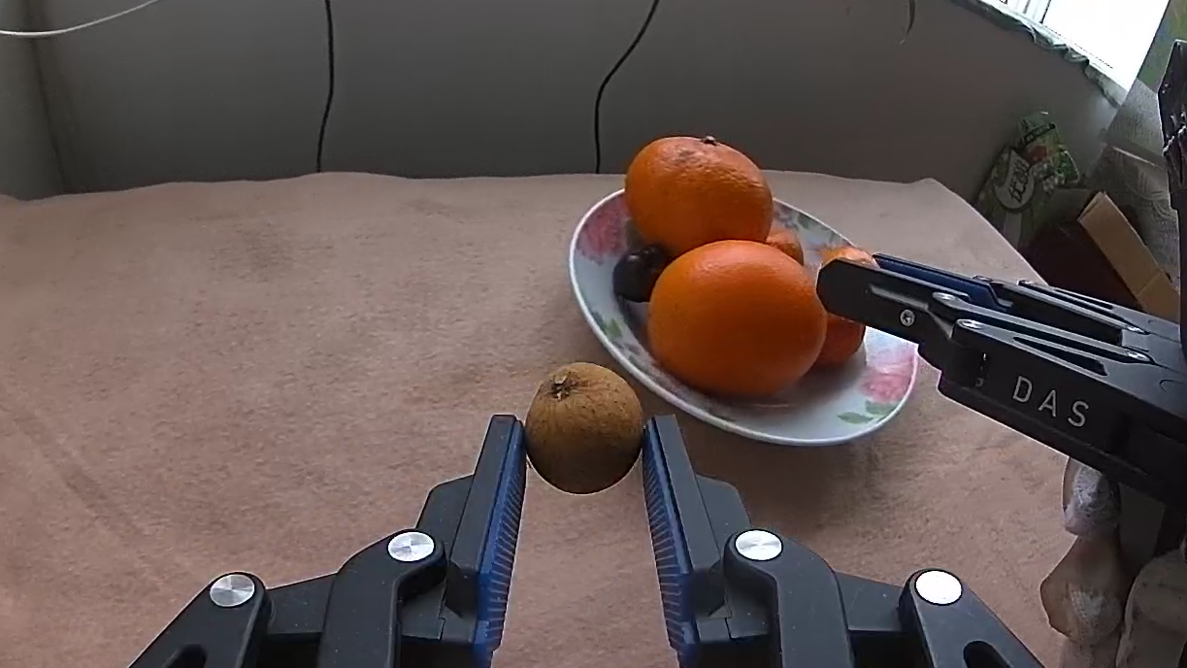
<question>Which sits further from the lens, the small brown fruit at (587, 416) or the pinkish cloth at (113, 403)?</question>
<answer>the pinkish cloth</answer>
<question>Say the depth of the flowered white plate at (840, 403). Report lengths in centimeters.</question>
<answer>around 24.7 centimeters</answer>
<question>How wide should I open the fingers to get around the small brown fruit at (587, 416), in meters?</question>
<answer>around 0.023 meters</answer>
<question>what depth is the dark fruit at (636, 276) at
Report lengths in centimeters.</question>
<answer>around 26.6 centimeters</answer>
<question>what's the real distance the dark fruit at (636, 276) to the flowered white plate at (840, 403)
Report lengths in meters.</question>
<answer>around 0.110 meters</answer>
